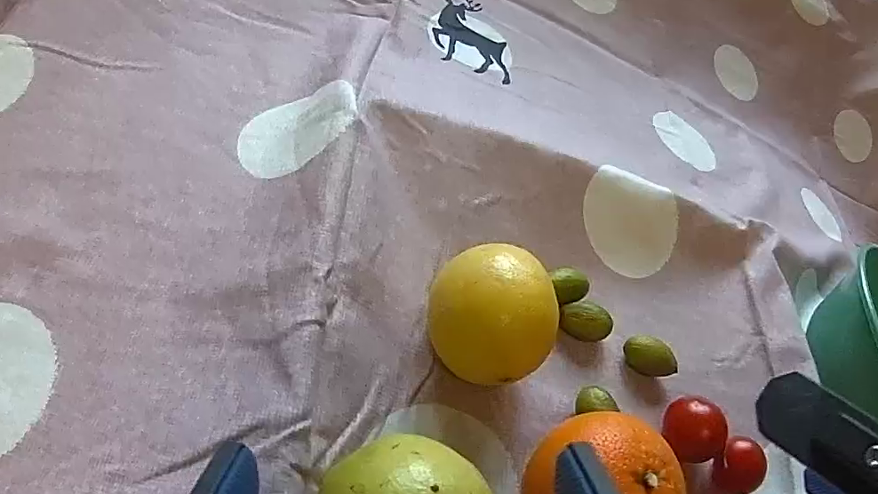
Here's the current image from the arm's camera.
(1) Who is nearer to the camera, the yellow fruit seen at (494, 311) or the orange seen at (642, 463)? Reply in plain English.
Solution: The orange is the nearer one.
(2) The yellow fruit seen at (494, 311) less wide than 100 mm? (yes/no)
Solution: yes
